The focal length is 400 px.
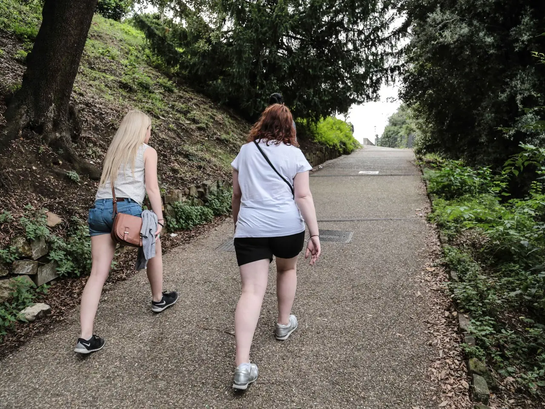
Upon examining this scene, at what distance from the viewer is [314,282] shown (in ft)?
15.4

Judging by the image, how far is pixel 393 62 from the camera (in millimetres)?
12694

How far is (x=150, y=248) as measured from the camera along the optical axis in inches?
132

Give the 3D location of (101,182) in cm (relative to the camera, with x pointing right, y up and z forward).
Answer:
(-139, 18, 330)

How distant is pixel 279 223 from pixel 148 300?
225cm

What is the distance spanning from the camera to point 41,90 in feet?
19.1

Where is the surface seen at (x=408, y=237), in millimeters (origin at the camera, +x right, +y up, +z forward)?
(2107, -506, 6219)

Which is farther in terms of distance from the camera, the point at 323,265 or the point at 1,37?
the point at 1,37

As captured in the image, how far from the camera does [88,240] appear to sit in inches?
192

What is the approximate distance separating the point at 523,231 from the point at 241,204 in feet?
13.6

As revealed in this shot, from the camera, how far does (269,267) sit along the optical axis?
5.25 metres

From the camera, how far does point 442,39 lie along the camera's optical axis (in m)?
10.2

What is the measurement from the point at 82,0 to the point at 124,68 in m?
5.69

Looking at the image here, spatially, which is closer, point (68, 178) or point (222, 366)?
point (222, 366)

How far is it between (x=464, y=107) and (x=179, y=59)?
28.8ft

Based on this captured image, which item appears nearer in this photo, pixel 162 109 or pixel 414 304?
pixel 414 304

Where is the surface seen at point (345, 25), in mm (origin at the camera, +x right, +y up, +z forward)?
(2109, 5139, 11520)

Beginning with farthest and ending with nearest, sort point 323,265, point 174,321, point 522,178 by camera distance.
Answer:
point 522,178 > point 323,265 > point 174,321

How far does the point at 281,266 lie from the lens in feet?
9.97

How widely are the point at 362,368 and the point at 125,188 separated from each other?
2.35 m

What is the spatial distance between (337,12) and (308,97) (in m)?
2.39

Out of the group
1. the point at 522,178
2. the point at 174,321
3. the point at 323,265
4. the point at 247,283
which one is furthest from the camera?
the point at 522,178

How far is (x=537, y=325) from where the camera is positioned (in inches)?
131
